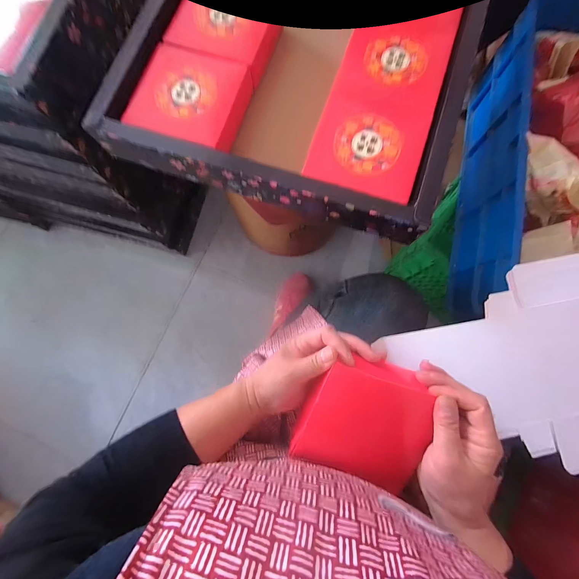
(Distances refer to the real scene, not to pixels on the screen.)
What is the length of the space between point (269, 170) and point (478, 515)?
38.5 centimetres

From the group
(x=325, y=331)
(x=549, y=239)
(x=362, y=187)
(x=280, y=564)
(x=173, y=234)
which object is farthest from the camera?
(x=173, y=234)

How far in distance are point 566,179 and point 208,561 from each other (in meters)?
0.53

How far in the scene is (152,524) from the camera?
0.433ft

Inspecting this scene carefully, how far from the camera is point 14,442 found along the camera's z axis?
2.591 ft

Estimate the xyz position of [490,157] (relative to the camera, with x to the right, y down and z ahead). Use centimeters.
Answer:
(32.6, -21.4, 43.9)

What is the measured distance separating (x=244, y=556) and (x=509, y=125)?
0.59 meters

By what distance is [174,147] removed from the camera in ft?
1.02

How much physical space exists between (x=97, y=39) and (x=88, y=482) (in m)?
0.54

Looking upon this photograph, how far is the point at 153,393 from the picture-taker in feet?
2.36

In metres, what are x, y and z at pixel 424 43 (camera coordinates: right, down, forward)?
(0.175, -0.320, 0.352)

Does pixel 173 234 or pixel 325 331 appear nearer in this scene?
pixel 325 331

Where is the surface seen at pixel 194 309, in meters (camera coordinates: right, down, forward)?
(-0.272, 0.058, 0.770)

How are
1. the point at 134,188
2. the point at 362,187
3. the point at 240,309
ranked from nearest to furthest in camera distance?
the point at 362,187 → the point at 134,188 → the point at 240,309

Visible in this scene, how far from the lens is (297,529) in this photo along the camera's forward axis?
0.14 metres

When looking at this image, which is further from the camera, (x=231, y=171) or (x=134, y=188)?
(x=134, y=188)

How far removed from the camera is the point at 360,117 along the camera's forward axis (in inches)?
12.91

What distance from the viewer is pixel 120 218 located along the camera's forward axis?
1.907 feet

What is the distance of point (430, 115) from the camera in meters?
0.33

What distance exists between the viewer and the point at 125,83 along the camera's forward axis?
0.35 m

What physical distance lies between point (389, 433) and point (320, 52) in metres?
0.53

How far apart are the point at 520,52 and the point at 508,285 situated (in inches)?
15.30

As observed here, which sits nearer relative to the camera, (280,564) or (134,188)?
(280,564)
